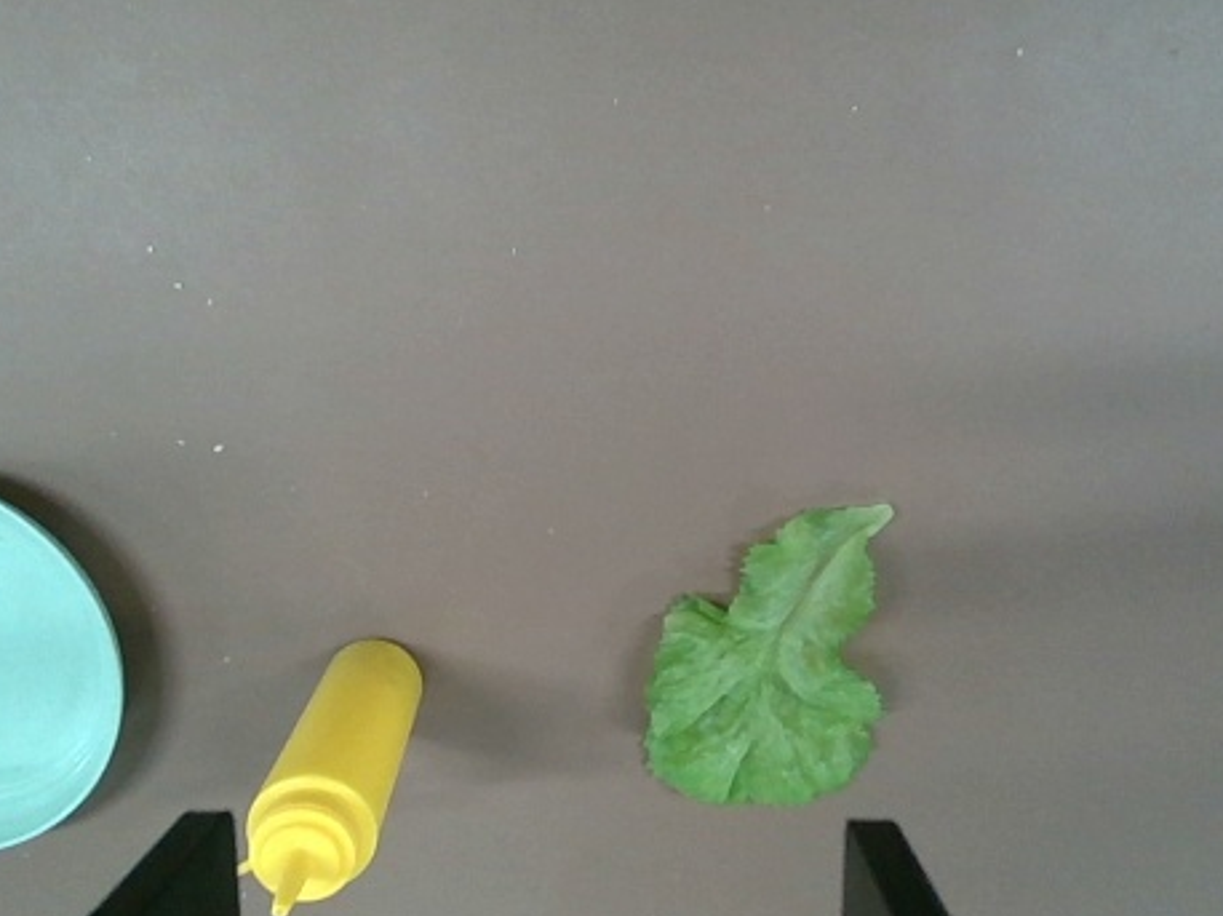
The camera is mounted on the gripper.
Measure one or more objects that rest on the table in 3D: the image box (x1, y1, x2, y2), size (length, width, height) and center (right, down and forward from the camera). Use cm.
1. green lettuce leaf: [646, 505, 895, 804]; [15.0, 10.7, 2.3]; [7.2, 9.8, 49.1] cm

